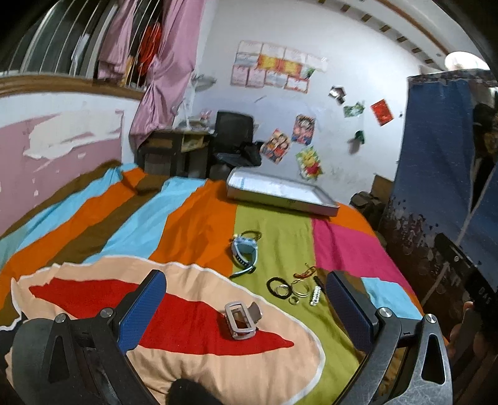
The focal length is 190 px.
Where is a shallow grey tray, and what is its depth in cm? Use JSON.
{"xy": [311, 204], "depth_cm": 53.3}
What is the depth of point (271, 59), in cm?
178.5
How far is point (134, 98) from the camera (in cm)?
96.8
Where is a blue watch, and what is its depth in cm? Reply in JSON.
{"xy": [245, 250], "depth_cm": 43.2}
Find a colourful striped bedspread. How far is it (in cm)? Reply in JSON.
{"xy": [274, 236], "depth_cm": 48.5}
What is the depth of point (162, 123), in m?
1.45
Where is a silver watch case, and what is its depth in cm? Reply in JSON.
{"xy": [239, 317], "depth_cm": 28.1}
